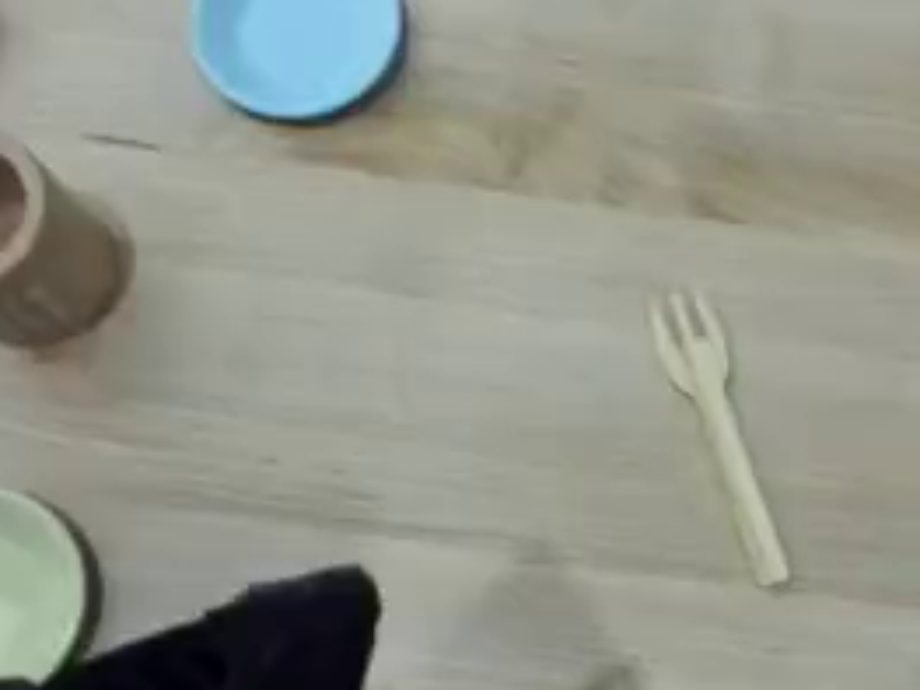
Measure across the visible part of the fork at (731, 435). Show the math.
Physical size ≈ 11.5 cm
Opposite edges: (669, 292), (793, 578)
Size in pixels = √((793 − 669)² + (578 − 292)²) = 312 px
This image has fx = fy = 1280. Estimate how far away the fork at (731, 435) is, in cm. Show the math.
Depth = focal length × physical size / size in pixels = 1280 × 11.5 / 312 = 47.2 cm
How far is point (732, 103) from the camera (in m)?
0.493
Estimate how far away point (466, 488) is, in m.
0.460
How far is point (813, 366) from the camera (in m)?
0.473
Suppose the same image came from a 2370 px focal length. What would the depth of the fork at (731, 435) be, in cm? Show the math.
Depth = focal length × physical size / size in pixels = 2370 × 11.5 / 312 = 87.4 cm
